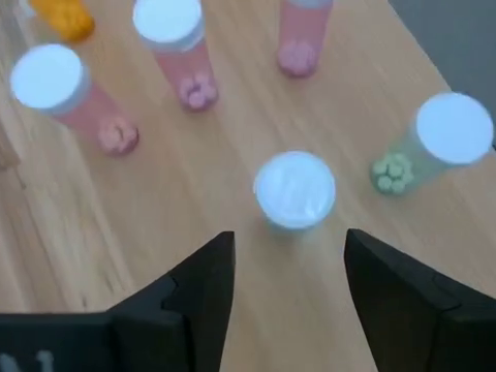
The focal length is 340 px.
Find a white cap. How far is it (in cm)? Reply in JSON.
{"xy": [295, 182], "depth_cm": 11.0}
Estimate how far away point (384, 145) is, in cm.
17.6
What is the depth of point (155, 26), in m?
0.125
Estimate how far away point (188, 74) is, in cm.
15.1
